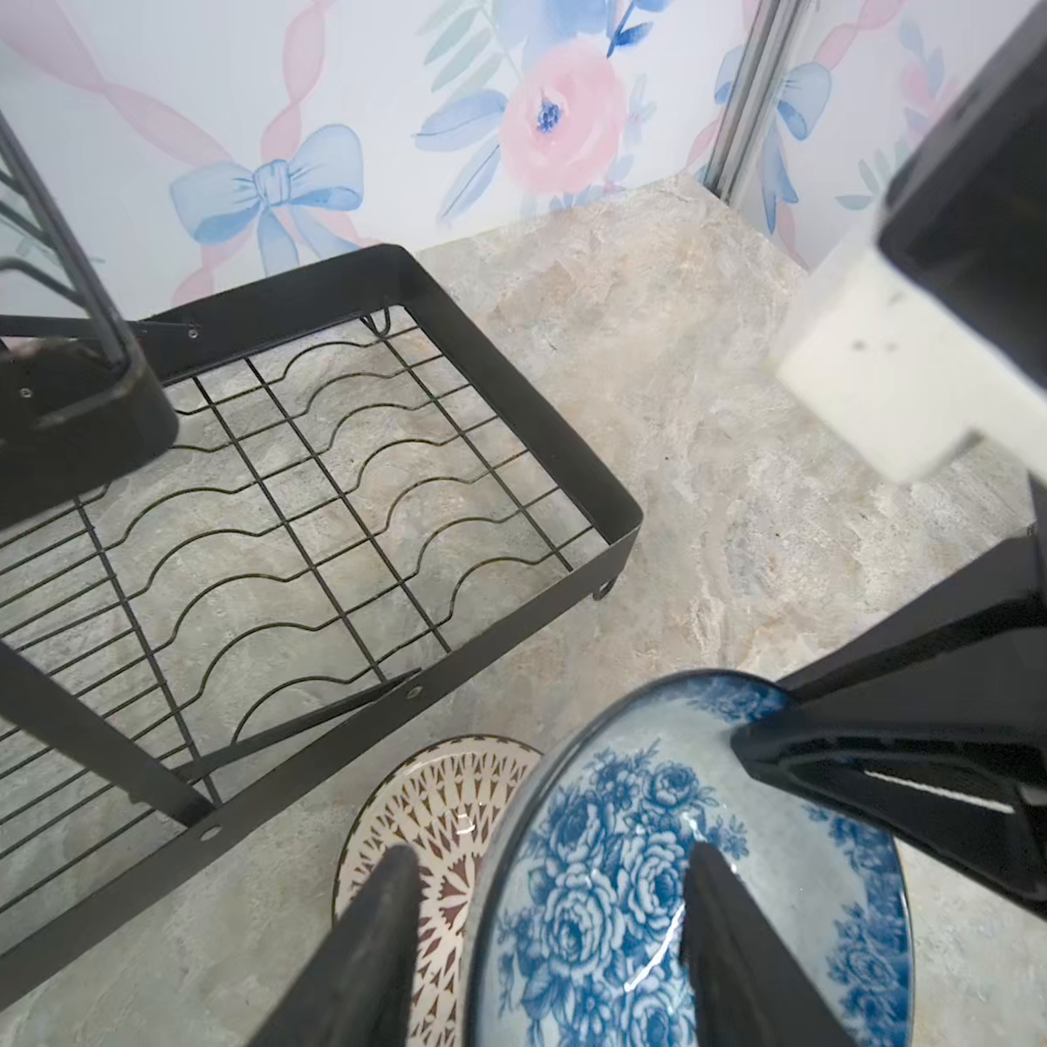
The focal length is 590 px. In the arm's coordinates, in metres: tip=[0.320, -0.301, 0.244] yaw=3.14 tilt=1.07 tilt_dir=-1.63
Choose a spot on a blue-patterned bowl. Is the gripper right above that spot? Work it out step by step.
Blue-patterned bowl: pixel (574, 968)
Going straight down, the gripper lands at: (517, 910)
Offset right in the picture: about 0.017 m
Offset up in the picture: about -0.012 m
Picture right, in the arm's axes = (cos(yaw), sin(yaw)) = (cos(3.14), sin(3.14)) = (-1.000, 0.002)
Picture up, in the arm's axes = (-sin(yaw), cos(yaw)) = (-0.002, -1.000)
Move = offset right * picture right + offset up * picture up = 0.017 * (-1.000, 0.002) + (-0.012) * (-0.002, -1.000) = (-0.017, 0.012) m
Target = tip + move = (0.320, -0.301) + (-0.017, 0.012) = (0.303, -0.289) m
Length of the move = sqrt((-0.017)^2 + 0.012^2) = 0.021 m
Lined up (within 0.02 m)? 0.021 >= 0.02, so no
